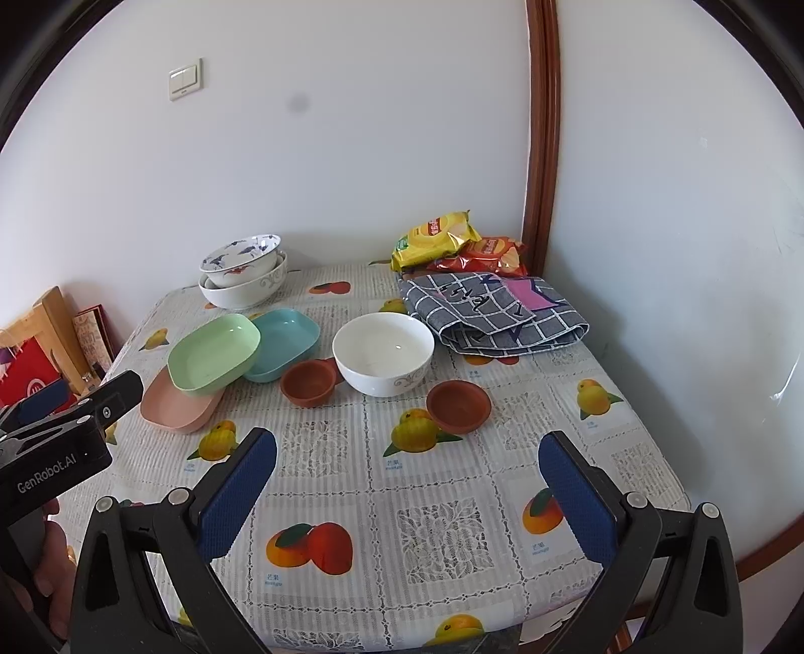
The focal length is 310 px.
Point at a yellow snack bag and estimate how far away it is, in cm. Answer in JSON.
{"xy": [436, 239], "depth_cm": 57.0}
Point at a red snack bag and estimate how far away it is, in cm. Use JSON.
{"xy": [495, 255], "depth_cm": 56.5}
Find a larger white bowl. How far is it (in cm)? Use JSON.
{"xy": [255, 292], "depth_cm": 50.8}
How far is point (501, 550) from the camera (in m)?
0.227
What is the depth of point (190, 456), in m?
0.292
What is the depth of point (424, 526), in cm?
25.1
